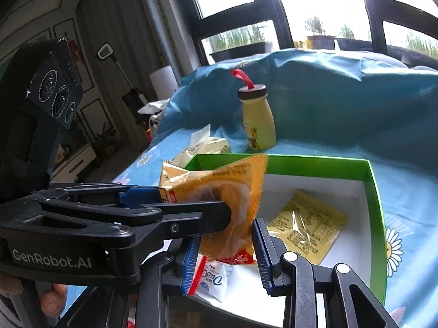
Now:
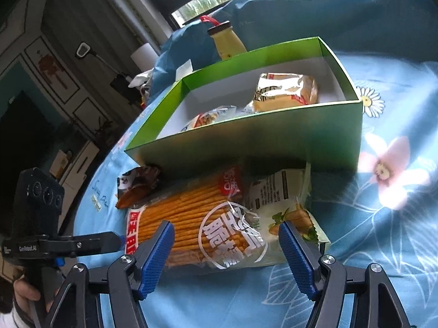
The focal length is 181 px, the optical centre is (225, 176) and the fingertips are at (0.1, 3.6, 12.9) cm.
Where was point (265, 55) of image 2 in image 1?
[302, 164]
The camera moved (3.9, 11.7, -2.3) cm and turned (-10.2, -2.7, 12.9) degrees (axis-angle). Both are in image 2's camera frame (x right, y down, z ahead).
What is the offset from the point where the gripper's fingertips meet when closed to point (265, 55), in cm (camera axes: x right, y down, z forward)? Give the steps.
Match in image 1: (302, 164)
Lens distortion: too large to triangulate
Depth ≈ 24.0 cm
Right of the camera ≈ 6.4 cm
Down from the camera ≈ -19.6 cm
From the fingertips = (right, down, depth) - fingertips = (6.4, -19.6, 24.0) - (0.1, 3.6, 12.9) = (6.3, -23.2, 11.1) cm
Would the fingertips close on that exact spot? no
